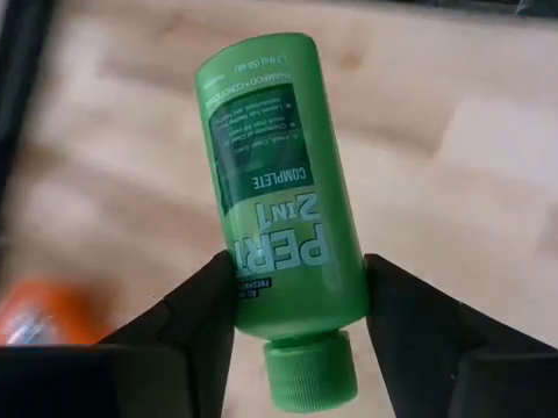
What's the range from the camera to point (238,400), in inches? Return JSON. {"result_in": 11.3}
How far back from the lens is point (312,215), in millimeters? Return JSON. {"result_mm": 81}
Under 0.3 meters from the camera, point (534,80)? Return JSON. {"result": true}
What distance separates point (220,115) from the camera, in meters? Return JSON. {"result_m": 0.087}
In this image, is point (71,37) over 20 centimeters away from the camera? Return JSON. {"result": true}
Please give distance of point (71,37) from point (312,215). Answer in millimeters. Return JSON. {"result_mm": 436}
